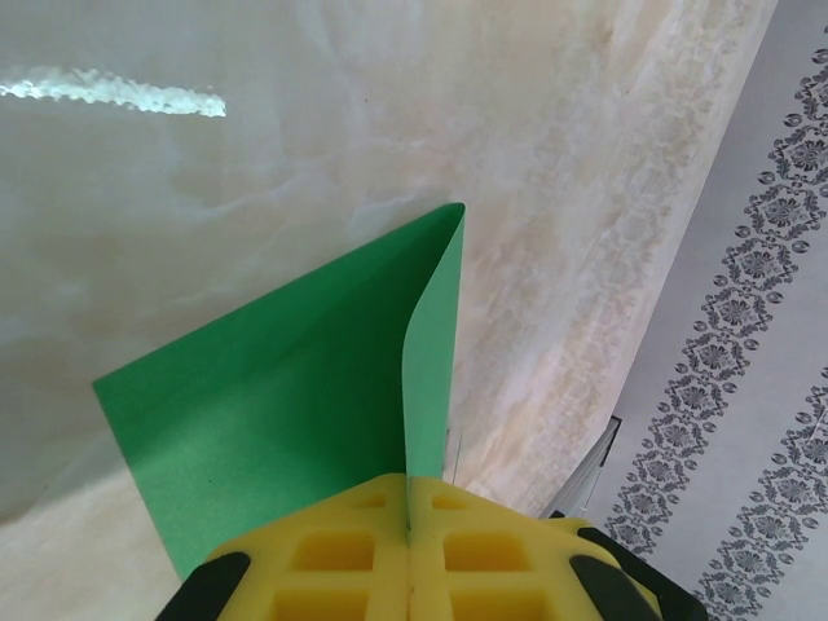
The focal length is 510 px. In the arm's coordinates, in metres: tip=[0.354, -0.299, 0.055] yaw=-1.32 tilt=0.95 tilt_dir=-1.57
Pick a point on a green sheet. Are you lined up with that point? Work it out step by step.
Green sheet: pixel (273, 390)
Where the gripper would land, going straight down: (279, 413)
Gap right in the image ~ 0.000 m
Gap up in the image ~ 0.006 m
Image right, in the arm's axes = (cos(yaw), sin(yaw)) = (cos(-1.32), sin(-1.32)) = (0.248, -0.969)
Image up, in the arm's axes = (-sin(yaw), cos(yaw)) = (0.969, 0.248)
Move = gap right * image right + gap up * image up = 0.000 * (0.248, -0.969) + 0.006 * (0.969, 0.248) = (0.006, 0.001) m
Goal = tip + move = (0.354, -0.299) + (0.006, 0.001) = (0.360, -0.298) m
Length of the move = sqrt(0.006**2 + 0.001**2) = 0.006 m
Lined up (within 0.02 m)? 0.006 < 0.02, so yes
